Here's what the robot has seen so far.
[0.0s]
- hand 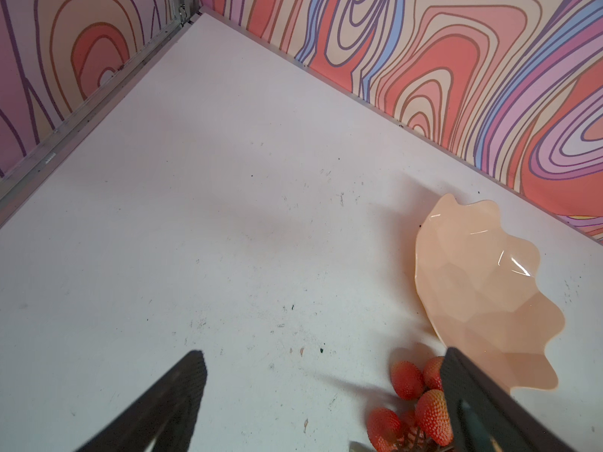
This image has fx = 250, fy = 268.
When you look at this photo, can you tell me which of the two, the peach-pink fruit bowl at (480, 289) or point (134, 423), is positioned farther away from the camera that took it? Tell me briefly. Farther: the peach-pink fruit bowl at (480, 289)
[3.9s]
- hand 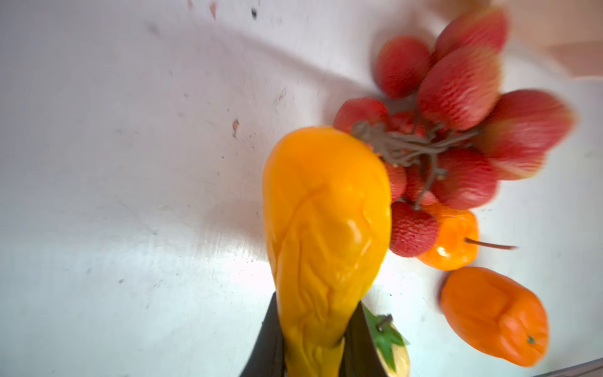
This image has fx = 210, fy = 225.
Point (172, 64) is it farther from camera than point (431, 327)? Nope.
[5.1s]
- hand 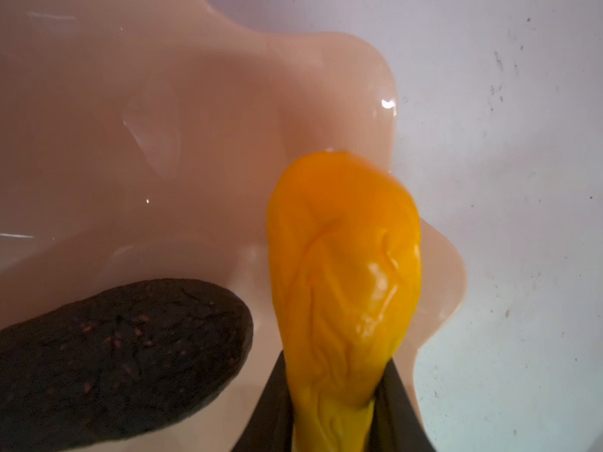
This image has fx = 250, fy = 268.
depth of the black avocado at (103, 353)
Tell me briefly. It's 8.7 cm away.
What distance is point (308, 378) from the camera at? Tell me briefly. Close to 6.2 cm.
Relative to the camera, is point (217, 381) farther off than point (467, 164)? Nope.
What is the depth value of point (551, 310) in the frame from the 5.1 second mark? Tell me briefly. Roughly 27.4 cm.
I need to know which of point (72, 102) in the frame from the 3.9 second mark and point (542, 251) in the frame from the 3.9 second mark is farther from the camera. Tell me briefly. Point (542, 251) in the frame from the 3.9 second mark.
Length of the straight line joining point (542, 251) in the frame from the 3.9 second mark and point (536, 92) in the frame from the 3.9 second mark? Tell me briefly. I'd say 30.6 cm.
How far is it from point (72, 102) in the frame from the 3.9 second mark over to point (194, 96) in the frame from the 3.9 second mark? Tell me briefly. 5.7 cm
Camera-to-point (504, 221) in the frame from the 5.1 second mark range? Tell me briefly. Roughly 23.2 cm.
